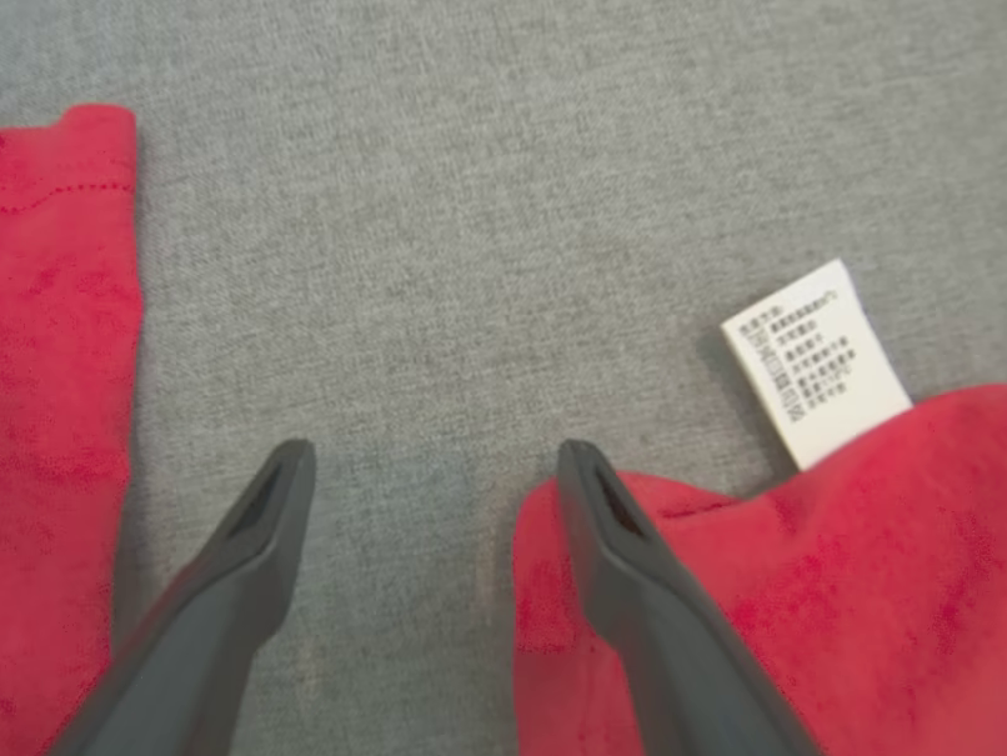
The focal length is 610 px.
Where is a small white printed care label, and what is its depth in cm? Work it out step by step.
Position in the image: (816, 364)
Edge pixels: (778, 290), (858, 435)
Size in pixels = √((858 − 778)² + (435 − 290)²) = 166 px
Real size ≈ 3.1 cm
Depth = focal length × real size / size in pixels = 610 × 3.1 / 166 = 11.4 cm
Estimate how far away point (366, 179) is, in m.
0.129
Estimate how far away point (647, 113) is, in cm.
13.0
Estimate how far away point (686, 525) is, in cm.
11.1
